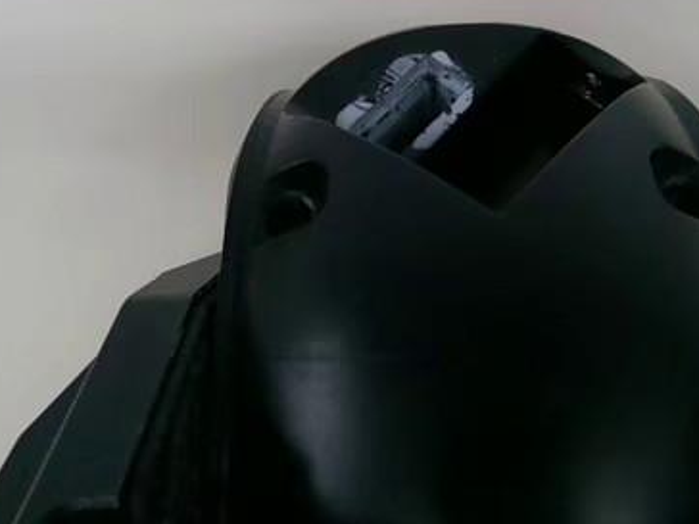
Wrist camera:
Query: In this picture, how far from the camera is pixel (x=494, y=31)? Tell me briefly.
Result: Around 89 mm.
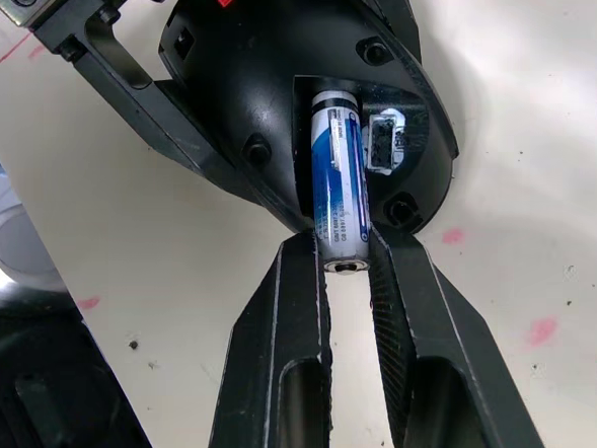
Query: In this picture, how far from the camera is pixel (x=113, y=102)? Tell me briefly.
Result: Around 109 mm.
